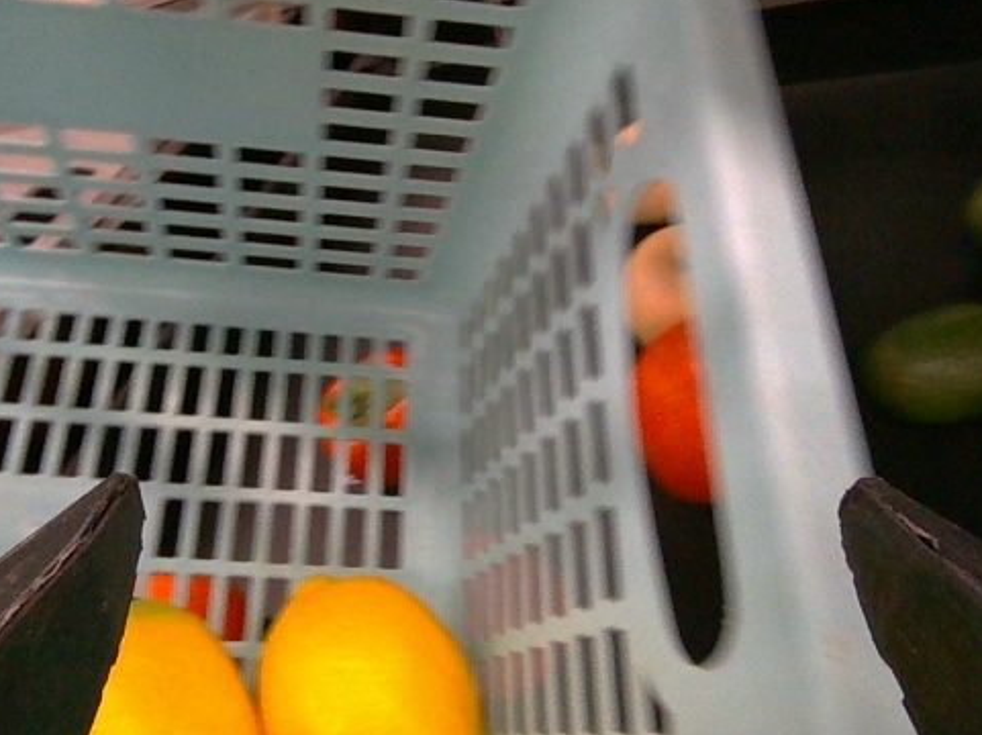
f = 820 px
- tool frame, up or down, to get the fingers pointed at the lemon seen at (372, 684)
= down
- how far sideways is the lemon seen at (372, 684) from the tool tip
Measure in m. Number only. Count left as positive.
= +0.021
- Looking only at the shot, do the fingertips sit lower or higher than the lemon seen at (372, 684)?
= higher
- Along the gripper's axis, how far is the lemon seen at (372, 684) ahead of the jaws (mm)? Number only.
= 70
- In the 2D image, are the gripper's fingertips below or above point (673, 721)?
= above
